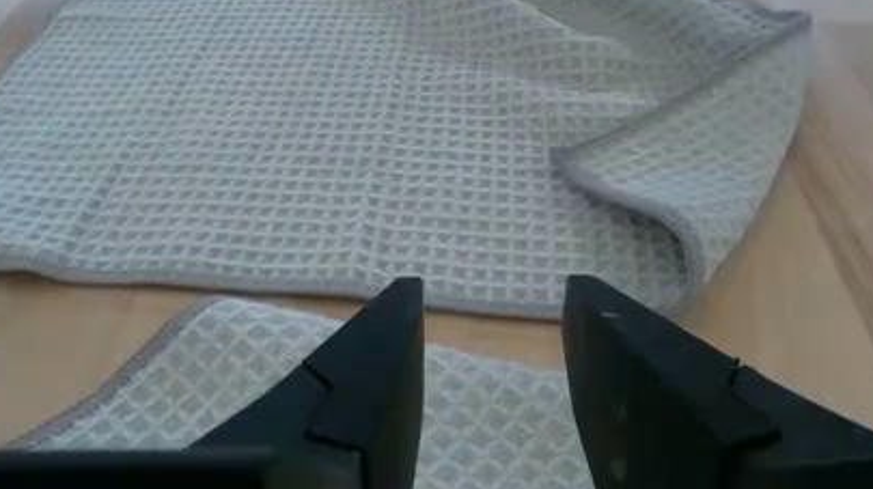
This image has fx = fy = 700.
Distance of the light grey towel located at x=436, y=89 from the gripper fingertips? 21.7 cm.
